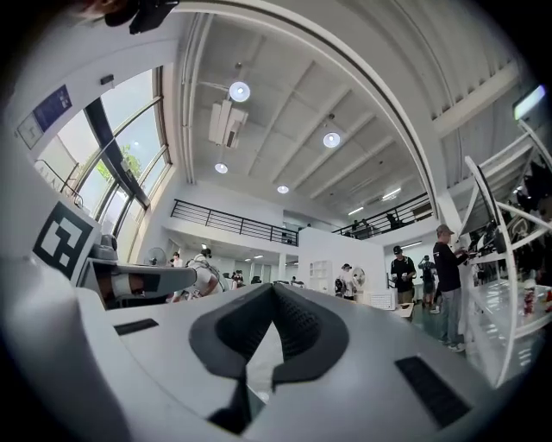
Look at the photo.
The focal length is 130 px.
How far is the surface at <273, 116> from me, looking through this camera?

About 3.94 m.

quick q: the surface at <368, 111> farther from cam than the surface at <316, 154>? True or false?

False.

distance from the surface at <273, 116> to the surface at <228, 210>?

About 4.32 m.

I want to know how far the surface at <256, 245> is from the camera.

About 5.81 m.

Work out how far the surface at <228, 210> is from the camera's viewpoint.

About 5.85 m.

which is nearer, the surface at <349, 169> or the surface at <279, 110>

The surface at <279, 110>.

